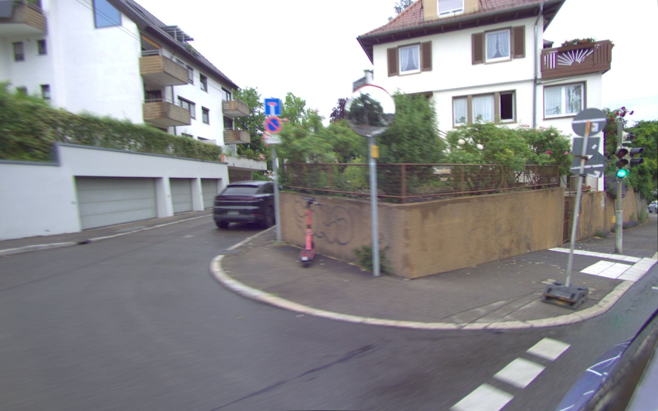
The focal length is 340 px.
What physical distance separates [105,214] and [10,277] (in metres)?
9.27

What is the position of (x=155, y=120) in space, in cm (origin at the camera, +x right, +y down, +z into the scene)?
(-1080, -499, 2174)

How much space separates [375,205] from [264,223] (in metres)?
6.48

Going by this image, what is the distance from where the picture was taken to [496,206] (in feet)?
25.4

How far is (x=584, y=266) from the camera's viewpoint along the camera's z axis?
25.1 feet

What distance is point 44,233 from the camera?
1096cm

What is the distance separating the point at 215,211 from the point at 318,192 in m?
5.08

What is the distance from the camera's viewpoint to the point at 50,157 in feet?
38.2

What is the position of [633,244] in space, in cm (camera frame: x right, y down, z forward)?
(1072, 143, 1181)

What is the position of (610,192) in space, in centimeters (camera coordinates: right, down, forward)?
(1382, -43, 1642)

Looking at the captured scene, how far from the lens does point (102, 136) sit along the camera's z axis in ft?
47.3

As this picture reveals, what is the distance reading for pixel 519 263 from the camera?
781 centimetres

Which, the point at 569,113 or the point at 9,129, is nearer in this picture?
the point at 9,129

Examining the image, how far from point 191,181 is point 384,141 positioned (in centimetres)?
1681

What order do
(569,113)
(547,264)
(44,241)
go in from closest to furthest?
(547,264)
(44,241)
(569,113)

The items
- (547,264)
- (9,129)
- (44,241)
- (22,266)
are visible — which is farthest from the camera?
(9,129)

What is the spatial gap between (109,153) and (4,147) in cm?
384

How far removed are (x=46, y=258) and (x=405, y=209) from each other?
788cm

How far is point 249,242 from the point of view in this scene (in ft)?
29.2

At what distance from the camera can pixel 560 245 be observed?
10.8m

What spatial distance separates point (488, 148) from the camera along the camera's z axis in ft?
26.9

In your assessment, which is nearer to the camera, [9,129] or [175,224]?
[9,129]

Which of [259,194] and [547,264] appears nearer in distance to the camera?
[547,264]
